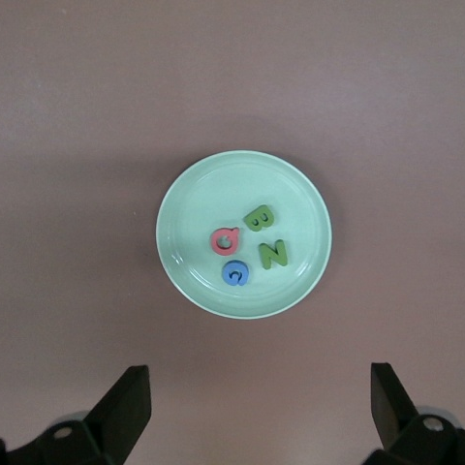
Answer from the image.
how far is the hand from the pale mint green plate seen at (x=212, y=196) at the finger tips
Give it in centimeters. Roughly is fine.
That's about 29 centimeters.
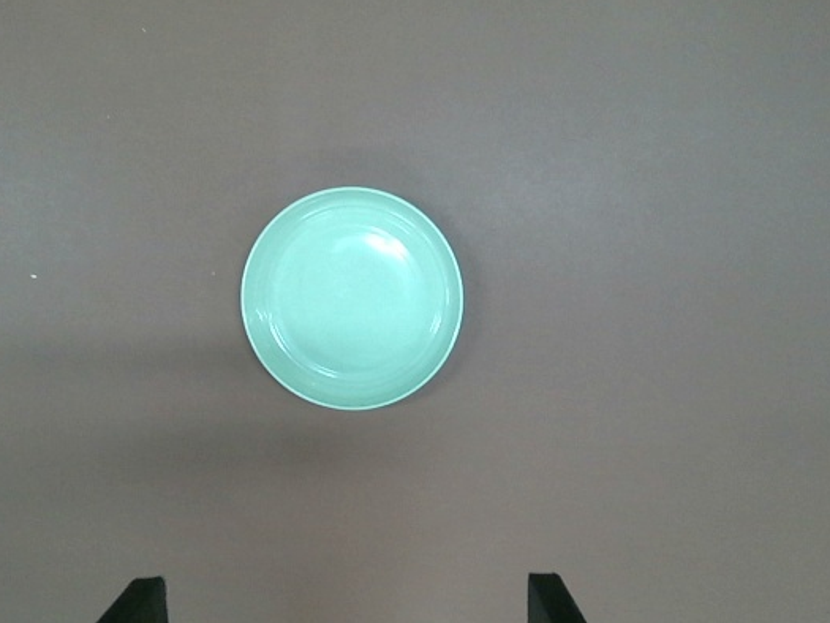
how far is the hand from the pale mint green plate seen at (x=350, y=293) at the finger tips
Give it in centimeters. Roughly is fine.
That's about 42 centimeters.
